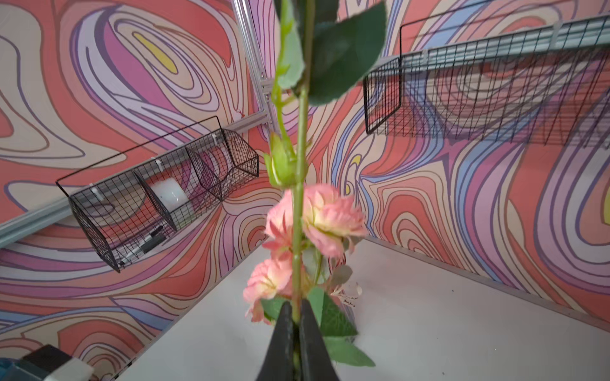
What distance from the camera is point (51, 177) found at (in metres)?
0.415

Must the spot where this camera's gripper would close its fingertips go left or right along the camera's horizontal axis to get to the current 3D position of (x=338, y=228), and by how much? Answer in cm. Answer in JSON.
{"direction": "right", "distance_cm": 3.2}

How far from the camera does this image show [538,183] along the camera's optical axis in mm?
384

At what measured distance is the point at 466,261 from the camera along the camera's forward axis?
526mm

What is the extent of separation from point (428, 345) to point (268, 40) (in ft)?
2.607

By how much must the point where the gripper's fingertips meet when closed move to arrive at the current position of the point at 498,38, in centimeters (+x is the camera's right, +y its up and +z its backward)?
(29.9, 25.5, -21.3)

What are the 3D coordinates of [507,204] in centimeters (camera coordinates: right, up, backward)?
(43.2, -2.8, -42.7)

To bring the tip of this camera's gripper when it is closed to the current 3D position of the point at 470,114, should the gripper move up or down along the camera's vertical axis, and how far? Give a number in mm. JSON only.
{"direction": "up", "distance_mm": 185}

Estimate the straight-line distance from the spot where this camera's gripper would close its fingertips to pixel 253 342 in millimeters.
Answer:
494

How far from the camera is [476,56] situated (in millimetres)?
333

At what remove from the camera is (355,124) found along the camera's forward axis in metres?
0.571

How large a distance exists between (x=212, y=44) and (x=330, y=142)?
415 millimetres

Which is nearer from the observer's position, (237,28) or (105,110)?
(105,110)

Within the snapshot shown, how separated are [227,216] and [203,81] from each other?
15.26 inches

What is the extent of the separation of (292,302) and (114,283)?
644mm

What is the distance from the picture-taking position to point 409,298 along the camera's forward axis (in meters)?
0.493

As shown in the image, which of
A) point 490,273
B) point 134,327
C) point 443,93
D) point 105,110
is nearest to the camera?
point 443,93

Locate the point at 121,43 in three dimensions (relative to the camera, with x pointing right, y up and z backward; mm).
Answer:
(-361, 292, -451)

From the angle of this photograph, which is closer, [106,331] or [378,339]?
[378,339]

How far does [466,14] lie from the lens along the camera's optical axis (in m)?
0.352

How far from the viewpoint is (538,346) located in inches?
14.87

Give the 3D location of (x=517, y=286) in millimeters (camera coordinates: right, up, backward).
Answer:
(501, -201, -473)

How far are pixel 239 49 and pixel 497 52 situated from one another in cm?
60.1

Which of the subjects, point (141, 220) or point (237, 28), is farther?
point (237, 28)

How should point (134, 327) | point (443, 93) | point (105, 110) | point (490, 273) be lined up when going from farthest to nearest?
point (134, 327) → point (490, 273) → point (105, 110) → point (443, 93)

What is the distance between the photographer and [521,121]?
0.365 m

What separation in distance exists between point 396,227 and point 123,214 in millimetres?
710
